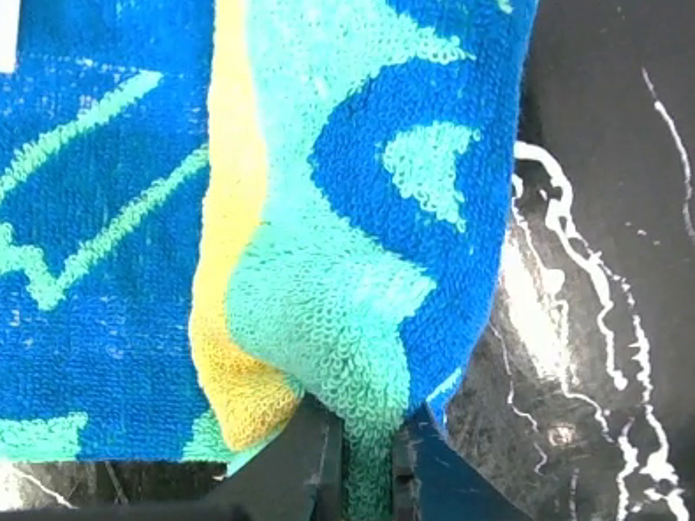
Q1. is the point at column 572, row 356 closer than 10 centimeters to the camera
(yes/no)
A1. No.

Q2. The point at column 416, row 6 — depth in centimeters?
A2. 14.5 centimeters.

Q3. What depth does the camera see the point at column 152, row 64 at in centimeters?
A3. 16.1 centimeters.

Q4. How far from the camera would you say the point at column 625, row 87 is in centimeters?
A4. 20.0 centimeters.

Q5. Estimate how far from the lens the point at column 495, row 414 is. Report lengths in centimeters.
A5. 18.9 centimeters.

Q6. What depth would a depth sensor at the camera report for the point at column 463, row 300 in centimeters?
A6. 13.3 centimeters.

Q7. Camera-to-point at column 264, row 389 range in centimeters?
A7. 13.7 centimeters.

